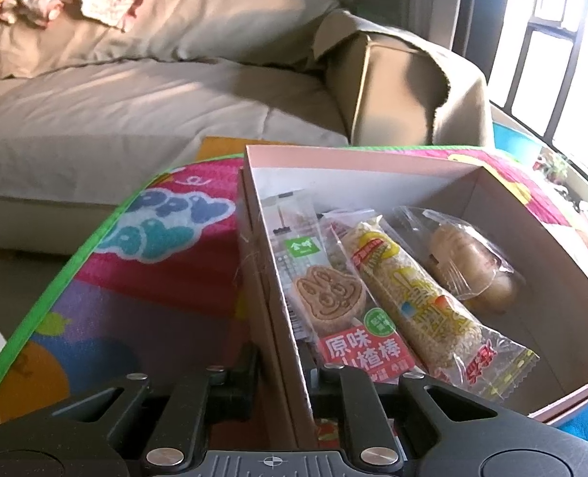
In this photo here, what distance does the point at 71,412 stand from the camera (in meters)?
0.065

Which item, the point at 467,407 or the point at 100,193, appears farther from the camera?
the point at 100,193

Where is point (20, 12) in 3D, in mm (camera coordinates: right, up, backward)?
(-973, 865, -840)

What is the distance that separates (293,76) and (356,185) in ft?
2.769

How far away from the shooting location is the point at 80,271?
194mm

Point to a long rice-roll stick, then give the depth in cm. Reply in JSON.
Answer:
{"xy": [411, 298], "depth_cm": 16.3}

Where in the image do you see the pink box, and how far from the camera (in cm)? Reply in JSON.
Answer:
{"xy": [368, 162], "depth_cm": 23.9}

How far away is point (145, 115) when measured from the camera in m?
0.647

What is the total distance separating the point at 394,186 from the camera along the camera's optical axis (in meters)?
0.251

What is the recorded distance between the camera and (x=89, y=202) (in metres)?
0.687

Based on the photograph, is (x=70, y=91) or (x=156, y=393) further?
(x=70, y=91)

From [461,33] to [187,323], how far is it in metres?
1.050

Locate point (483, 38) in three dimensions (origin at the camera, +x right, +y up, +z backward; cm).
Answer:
(60.4, 64.4, -90.6)

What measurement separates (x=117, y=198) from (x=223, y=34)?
0.687 metres

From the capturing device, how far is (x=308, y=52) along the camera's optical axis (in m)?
1.071

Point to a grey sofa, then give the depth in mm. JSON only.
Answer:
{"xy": [101, 104], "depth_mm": 669}

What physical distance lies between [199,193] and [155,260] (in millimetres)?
82

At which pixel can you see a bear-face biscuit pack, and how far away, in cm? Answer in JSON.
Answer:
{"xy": [334, 293], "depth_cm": 16.7}

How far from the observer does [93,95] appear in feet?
2.319

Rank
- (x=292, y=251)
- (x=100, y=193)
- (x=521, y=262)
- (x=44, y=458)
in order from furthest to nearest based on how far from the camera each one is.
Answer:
(x=100, y=193), (x=521, y=262), (x=292, y=251), (x=44, y=458)

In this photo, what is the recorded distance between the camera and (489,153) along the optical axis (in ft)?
1.672
